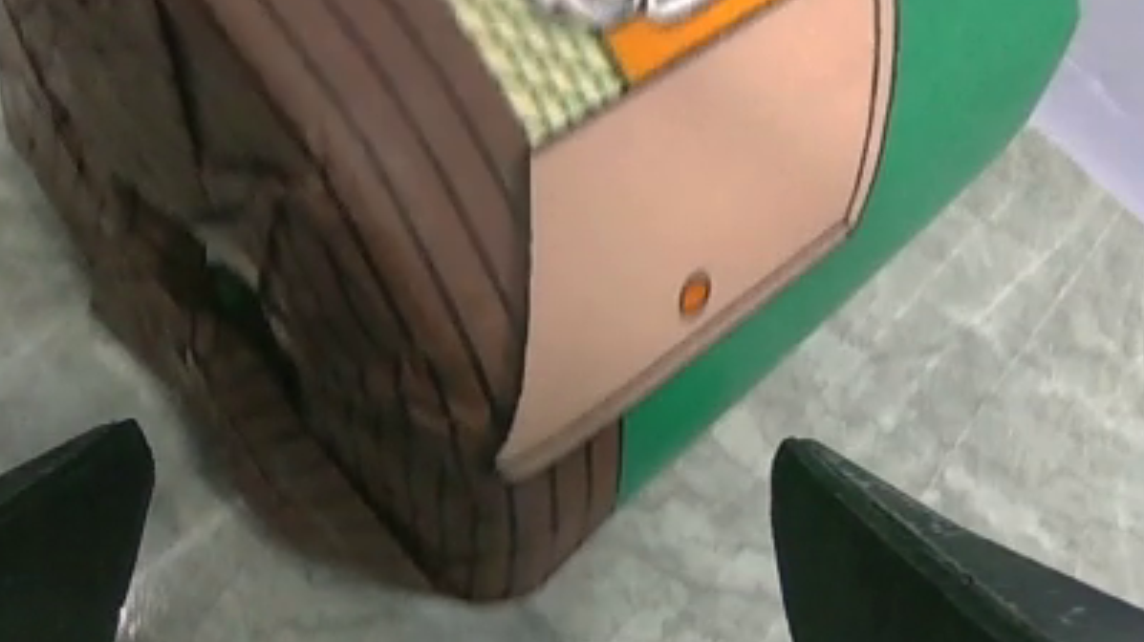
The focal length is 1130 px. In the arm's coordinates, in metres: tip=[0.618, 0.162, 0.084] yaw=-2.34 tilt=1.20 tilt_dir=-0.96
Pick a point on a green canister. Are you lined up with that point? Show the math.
Green canister: pixel (531, 118)
Spot straight below the gripper: (453, 461)
Offset right in the picture ≈ -0.015 m (as if seen from straight overhead; perspective puts the point's pixel right of the landing spot)
Offset up in the picture ≈ 0.023 m
Picture right, in the arm's axes = (cos(yaw), sin(yaw)) = (cos(-2.34), sin(-2.34)) = (-0.696, -0.718)
Picture up, in the arm's axes = (-sin(yaw), cos(yaw)) = (0.718, -0.696)
Move = offset right × picture right + offset up × picture up = -0.015 × (-0.696, -0.718) + 0.023 × (0.718, -0.696) = (0.027, -0.005) m
Goal = tip + move = (0.618, 0.162) + (0.027, -0.005) = (0.645, 0.157) m
Length of the move = √(0.027² + (-0.005)²) = 0.027 m
Lined up (within 0.02 m)? 0.027 ≥ 0.02, so no
